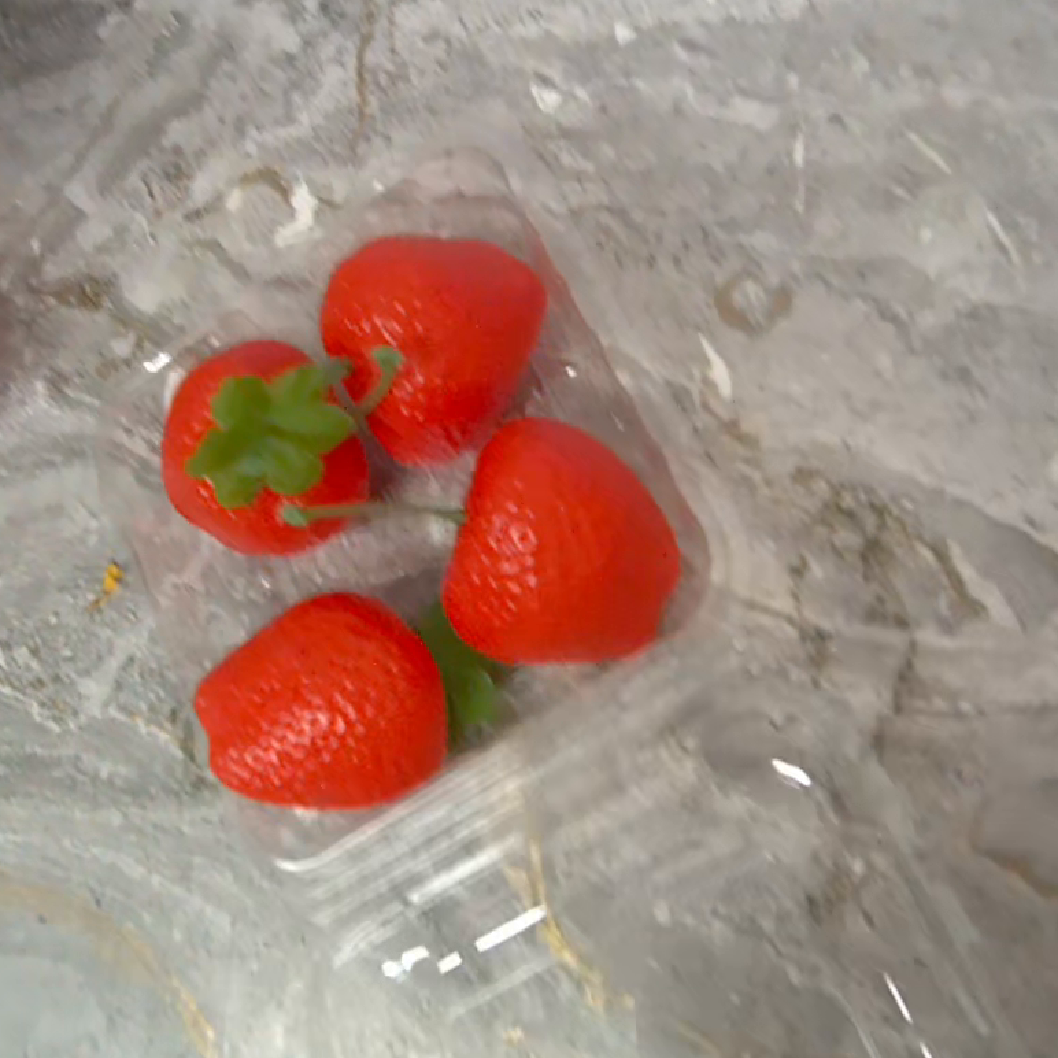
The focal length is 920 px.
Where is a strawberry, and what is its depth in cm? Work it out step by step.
Location: (321, 706)
Opposite edges: (207, 740), (441, 674)
Apparent span = sqrt((441 - 207)**2 + (740 - 674)**2) = 243 px
Physical span ~ 4.3 cm
Depth = focal length * physical span / apparent span = 920 * 4.3 / 243 = 16.3 cm
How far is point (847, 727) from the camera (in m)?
0.17
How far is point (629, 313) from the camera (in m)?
0.19
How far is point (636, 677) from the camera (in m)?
0.18
